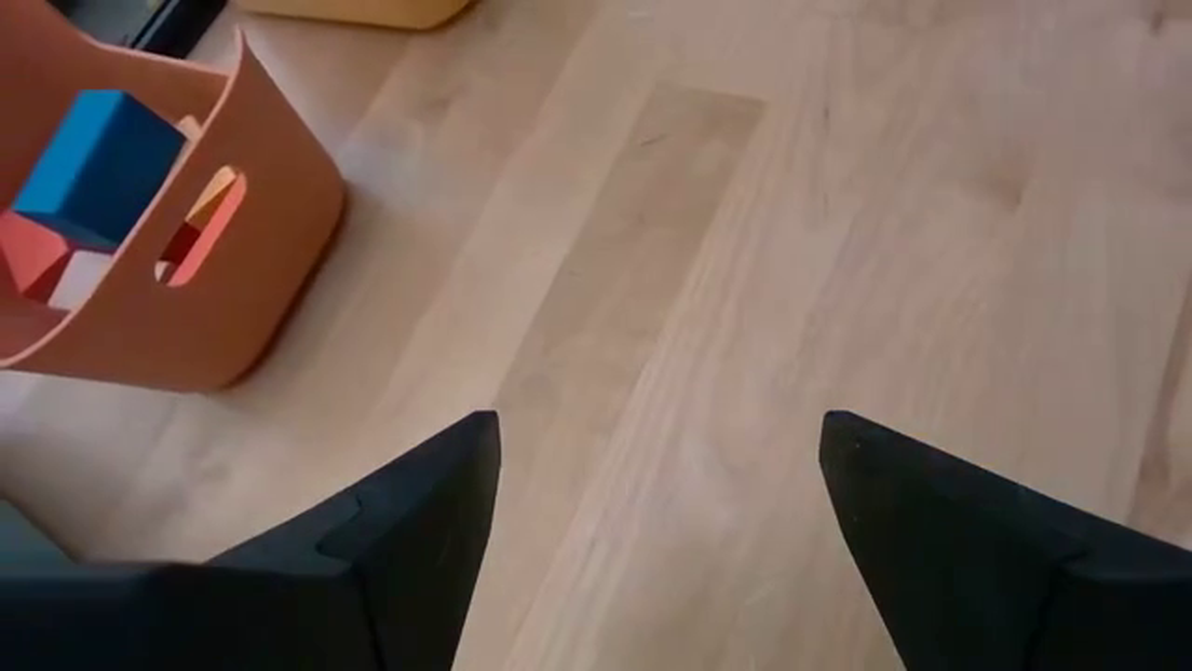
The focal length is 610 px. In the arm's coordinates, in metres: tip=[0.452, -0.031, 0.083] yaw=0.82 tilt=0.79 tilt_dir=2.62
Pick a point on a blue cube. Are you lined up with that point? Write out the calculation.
Blue cube: pixel (105, 161)
Spot straight below the gripper: (697, 513)
Offset right in the image ≈ -0.229 m
Offset up in the image ≈ 0.142 m
Image right, in the arm's axes = (cos(yaw), sin(yaw)) = (cos(0.82), sin(0.82)) = (0.682, 0.731)
Image up, in the arm's axes = (-sin(yaw), cos(yaw)) = (-0.731, 0.682)
Move = offset right * image right + offset up * image up = -0.229 * (0.682, 0.731) + 0.142 * (-0.731, 0.682) = (-0.260, -0.071) m
Goal = tip + move = (0.452, -0.031) + (-0.260, -0.071) = (0.192, -0.102) m
Distance to move = sqrt((-0.260)^2 + (-0.071)^2) = 0.270 m
Lined up (within 0.02 m)? 0.270 >= 0.02, so no
